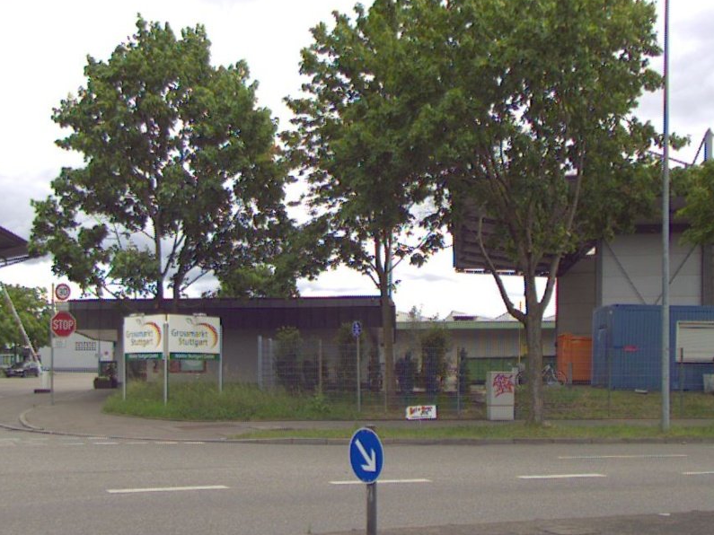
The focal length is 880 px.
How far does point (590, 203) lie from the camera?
89.0 feet

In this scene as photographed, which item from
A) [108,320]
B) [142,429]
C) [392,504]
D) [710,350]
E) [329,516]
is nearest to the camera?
[329,516]

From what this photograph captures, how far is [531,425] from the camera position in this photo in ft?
71.6

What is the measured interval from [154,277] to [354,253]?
7.68 m

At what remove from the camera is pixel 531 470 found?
12.6 meters

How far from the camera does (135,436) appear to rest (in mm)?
17849

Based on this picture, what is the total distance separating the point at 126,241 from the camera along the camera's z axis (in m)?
29.9

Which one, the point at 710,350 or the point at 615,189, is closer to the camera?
the point at 615,189

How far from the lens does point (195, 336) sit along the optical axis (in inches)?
1061

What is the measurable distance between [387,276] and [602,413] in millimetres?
7574

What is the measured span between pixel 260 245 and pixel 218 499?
70.8 ft

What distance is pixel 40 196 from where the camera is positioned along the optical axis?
31072mm

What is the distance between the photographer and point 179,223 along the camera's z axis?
36.6 metres

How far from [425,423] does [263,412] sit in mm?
5651

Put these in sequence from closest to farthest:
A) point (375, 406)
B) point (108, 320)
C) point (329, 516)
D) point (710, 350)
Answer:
point (329, 516) < point (375, 406) < point (710, 350) < point (108, 320)

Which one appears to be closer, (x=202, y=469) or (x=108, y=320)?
(x=202, y=469)

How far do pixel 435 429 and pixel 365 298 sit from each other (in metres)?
13.8

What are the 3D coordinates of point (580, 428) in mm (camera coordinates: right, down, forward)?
(5396, 3790, 21899)

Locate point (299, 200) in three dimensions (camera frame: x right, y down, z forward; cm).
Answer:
(-193, -208, 2943)

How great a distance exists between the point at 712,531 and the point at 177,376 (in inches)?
946

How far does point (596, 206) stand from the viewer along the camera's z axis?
26.5 m

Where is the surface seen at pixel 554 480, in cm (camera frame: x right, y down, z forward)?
(257, 269, 1170)

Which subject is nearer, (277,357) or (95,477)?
(95,477)
